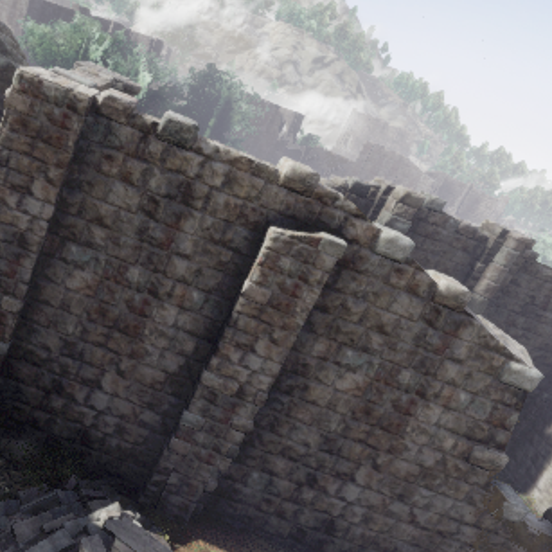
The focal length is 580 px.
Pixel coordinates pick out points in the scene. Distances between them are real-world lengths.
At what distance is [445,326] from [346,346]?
1871mm

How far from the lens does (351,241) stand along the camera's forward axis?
1098 cm

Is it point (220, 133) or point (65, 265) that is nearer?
point (65, 265)

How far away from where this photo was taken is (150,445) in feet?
39.2

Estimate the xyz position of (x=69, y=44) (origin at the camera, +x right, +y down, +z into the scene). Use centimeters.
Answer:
(-1519, -1708, 3965)

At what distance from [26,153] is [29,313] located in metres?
3.24

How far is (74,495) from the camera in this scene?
421 inches

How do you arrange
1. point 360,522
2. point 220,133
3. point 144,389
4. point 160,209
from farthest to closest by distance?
point 220,133 > point 360,522 > point 144,389 > point 160,209

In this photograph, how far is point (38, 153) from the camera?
9259 millimetres

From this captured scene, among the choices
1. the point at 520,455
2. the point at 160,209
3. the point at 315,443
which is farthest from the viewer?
the point at 520,455

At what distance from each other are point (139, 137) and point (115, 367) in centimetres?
461

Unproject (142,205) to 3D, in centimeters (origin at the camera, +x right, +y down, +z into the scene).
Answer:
(-246, -129, 1017)

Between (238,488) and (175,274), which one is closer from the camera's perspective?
(175,274)

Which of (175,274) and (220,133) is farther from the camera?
(220,133)

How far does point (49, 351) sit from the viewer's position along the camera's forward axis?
36.0ft

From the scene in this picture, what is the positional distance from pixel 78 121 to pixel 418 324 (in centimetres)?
734

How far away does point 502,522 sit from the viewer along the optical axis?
44.7 feet

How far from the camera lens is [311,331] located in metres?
11.5

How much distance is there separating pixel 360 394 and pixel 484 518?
4170 mm

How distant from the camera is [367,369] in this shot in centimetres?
1196

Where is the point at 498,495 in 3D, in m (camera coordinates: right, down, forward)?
(4.45, 4.55, 13.30)

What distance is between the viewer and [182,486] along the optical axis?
11.9m

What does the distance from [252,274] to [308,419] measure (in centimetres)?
357
